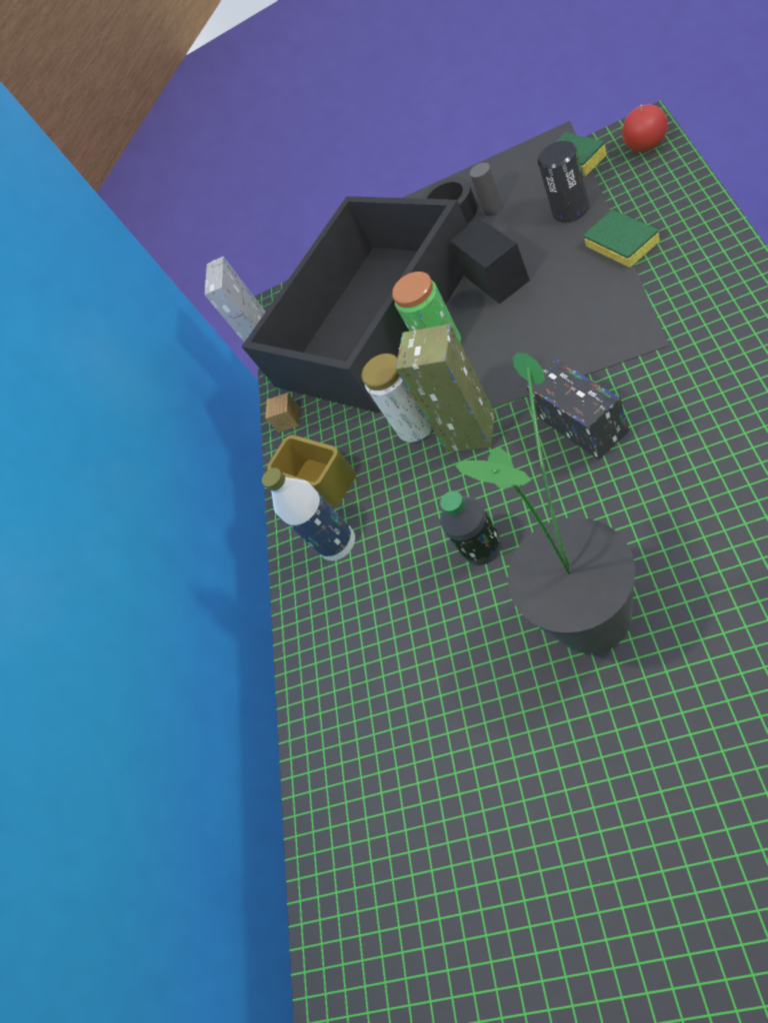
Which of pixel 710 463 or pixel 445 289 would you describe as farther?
pixel 445 289

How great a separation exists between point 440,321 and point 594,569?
0.554m

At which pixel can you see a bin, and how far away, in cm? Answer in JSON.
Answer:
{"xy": [311, 466], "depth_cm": 129.1}

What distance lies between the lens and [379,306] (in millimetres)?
1426

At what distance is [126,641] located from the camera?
3.376 ft

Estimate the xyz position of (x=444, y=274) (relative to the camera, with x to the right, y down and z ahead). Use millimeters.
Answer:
(108, -424, 1327)

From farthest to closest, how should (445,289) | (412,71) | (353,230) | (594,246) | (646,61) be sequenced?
(412,71)
(646,61)
(353,230)
(445,289)
(594,246)

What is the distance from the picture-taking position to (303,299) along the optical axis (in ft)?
4.638

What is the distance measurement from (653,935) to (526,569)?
1.308ft

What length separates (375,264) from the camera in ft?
4.907

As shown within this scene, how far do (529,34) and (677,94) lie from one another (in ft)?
3.199

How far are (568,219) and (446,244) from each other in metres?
0.223

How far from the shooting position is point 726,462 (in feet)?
3.228

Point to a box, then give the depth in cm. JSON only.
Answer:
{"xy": [232, 298], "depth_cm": 138.9}

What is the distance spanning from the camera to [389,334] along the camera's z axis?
1253mm

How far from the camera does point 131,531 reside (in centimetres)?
112.9

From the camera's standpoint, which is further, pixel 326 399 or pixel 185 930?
pixel 326 399

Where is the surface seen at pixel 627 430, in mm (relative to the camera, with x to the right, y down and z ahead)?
(347, -116, 1061)

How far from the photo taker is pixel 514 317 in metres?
1.270
